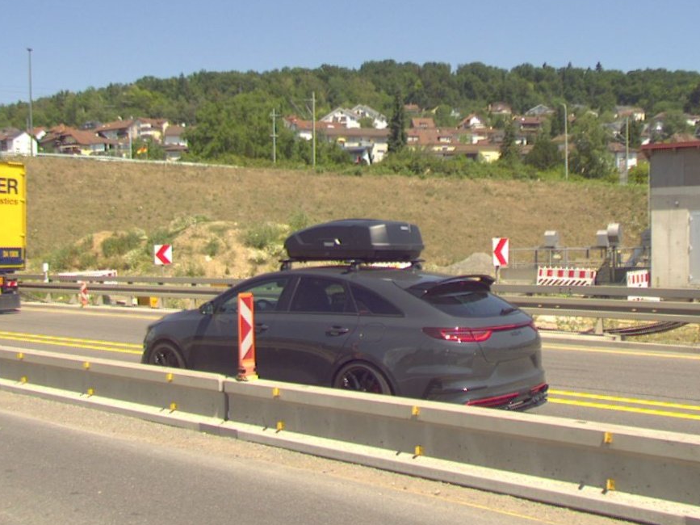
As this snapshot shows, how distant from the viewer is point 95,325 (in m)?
18.0

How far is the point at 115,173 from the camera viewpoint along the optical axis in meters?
61.0

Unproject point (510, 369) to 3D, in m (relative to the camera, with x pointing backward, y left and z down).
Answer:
(-6.00, -1.19, 0.77)

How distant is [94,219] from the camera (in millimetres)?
54259

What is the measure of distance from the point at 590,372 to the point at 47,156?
63.6 m

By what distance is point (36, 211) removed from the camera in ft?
69.9

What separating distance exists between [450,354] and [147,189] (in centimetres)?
5606

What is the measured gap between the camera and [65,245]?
5090 centimetres

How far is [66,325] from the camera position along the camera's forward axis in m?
18.5

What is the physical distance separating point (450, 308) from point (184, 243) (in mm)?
34911

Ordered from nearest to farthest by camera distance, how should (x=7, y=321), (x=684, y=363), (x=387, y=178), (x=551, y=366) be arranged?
(x=551, y=366), (x=684, y=363), (x=7, y=321), (x=387, y=178)

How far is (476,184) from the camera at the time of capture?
73334mm

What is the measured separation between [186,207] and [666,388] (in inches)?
2062

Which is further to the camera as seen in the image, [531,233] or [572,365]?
[531,233]

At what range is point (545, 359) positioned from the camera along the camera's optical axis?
6.07 meters

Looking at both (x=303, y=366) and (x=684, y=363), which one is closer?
(x=303, y=366)

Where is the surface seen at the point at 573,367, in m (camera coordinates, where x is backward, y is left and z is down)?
(-6.34, -1.75, 0.80)

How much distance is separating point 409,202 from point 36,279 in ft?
150

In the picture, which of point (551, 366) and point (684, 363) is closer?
point (551, 366)

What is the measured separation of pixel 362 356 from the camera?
22.4 ft

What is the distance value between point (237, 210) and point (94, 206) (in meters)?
10.4

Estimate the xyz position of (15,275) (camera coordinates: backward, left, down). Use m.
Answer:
(-21.01, 8.75, 0.33)

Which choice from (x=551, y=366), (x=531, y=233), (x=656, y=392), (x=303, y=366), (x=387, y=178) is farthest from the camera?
(x=387, y=178)
